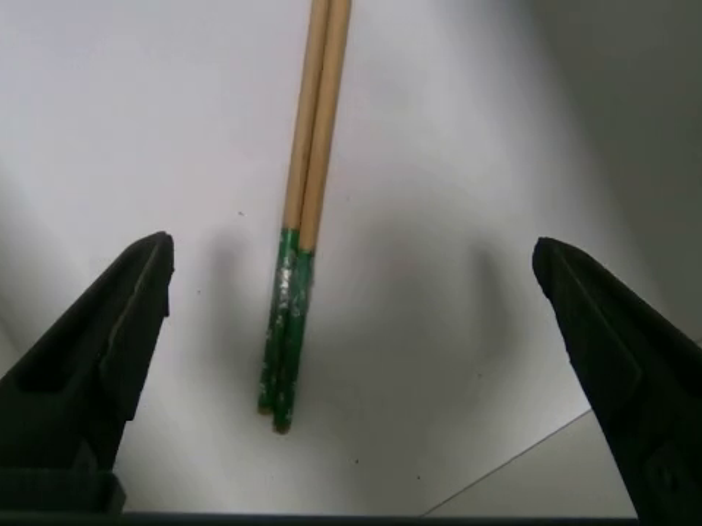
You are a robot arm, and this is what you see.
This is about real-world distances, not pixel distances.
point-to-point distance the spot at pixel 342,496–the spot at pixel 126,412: 0.145 m
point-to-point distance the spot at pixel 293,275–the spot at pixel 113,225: 0.074 m
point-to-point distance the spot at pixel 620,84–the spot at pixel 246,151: 0.171 m
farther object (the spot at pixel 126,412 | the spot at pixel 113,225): The spot at pixel 113,225
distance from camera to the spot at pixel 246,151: 0.195 m
